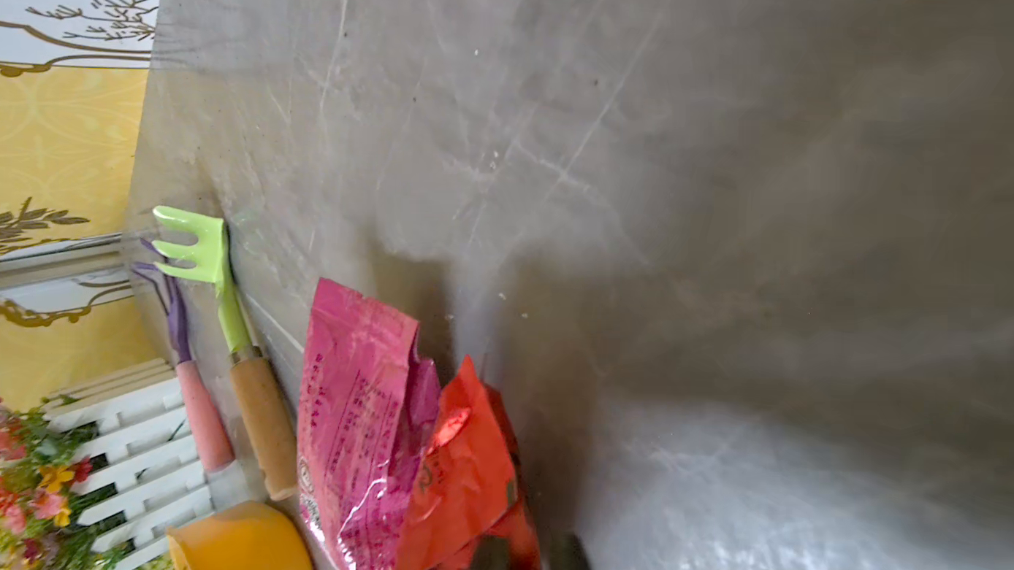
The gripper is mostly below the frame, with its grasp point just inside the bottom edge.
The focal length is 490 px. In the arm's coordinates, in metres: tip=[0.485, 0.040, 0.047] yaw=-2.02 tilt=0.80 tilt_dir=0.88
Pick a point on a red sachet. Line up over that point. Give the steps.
Red sachet: at (462, 469)
Where the gripper would land: (634, 463)
Error right in the picture ≈ -0.024 m
Error up in the picture ≈ 0.004 m
Picture right, in the arm's axes = (cos(yaw), sin(yaw)) = (cos(-2.02), sin(-2.02)) = (-0.434, -0.901)
Picture up, in the arm's axes = (-sin(yaw), cos(yaw)) = (0.901, -0.434)
Move = error right · picture right + error up · picture up = -0.024 · (-0.434, -0.901) + 0.004 · (0.901, -0.434) = (0.014, 0.020) m
New position = tip + move = (0.485, 0.040) + (0.014, 0.020) = (0.499, 0.060) m
Distance to move = √(0.014² + 0.020²) = 0.024 m
Already lined up (within 0.02 m)? 0.024 ≥ 0.02, so no
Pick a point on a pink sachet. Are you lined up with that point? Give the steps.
Pink sachet: at (357, 415)
Where the gripper would land: (634, 463)
Error right in the picture ≈ -0.083 m
Error up in the picture ≈ -0.010 m, after correcting for the viewing angle (in raw pixels, the point is above the landing spot)
Picture right, in the arm's axes = (cos(yaw), sin(yaw)) = (cos(-2.02), sin(-2.02)) = (-0.434, -0.901)
Picture up, in the arm's axes = (-sin(yaw), cos(yaw)) = (0.901, -0.434)
Move = error right · picture right + error up · picture up = -0.083 · (-0.434, -0.901) + (-0.010) · (0.901, -0.434) = (0.027, 0.079) m
New position = tip + move = (0.485, 0.040) + (0.027, 0.079) = (0.512, 0.119) m
Distance to move = √(0.027² + 0.079²) = 0.083 m
Lined up (within 0.02 m)? 0.083 ≥ 0.02, so no
